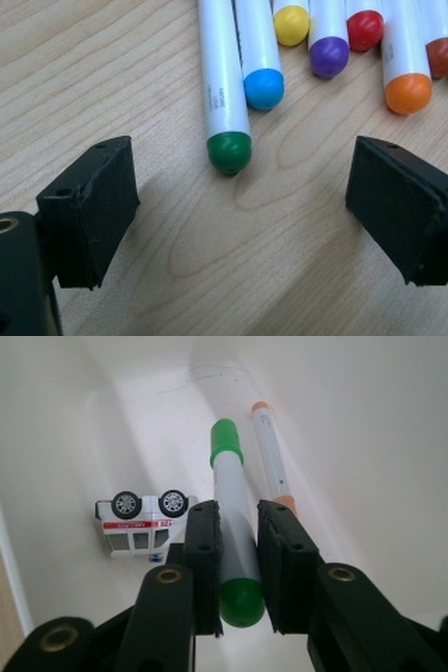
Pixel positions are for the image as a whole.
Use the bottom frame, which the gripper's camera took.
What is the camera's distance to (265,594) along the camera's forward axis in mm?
87

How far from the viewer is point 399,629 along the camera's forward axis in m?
0.054

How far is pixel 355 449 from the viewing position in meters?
0.206

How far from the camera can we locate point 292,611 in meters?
0.076

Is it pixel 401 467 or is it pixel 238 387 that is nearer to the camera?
pixel 401 467

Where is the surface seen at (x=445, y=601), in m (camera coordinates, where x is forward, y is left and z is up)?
(0.160, -0.114, -0.050)

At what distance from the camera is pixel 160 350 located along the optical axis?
243 millimetres

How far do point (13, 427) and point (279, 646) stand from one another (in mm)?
187

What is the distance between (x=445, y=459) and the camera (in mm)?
155

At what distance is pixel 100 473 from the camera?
0.749 ft

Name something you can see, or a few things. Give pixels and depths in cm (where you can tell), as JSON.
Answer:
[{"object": "white bin", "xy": [408, 441], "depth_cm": 17.1}, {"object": "green marker", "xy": [234, 520]}]

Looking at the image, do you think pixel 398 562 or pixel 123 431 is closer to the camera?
pixel 398 562

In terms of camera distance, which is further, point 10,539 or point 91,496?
point 91,496

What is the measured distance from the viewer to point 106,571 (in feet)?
0.653

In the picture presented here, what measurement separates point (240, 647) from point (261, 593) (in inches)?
5.03

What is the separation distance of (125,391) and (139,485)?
8.6 centimetres

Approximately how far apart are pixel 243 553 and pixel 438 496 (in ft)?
0.424

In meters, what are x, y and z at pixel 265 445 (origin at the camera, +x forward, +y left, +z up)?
(0.249, -0.033, 0.047)
